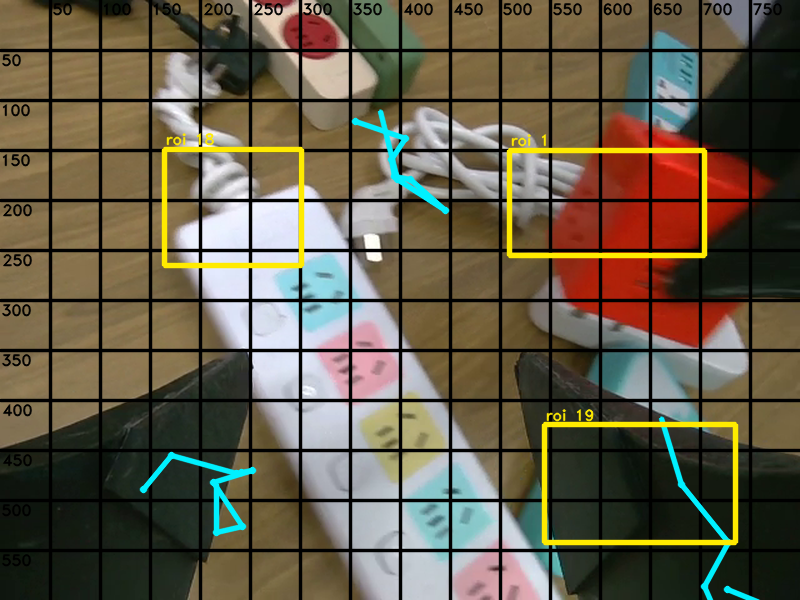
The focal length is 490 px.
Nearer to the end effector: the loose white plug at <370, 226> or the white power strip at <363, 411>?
The white power strip

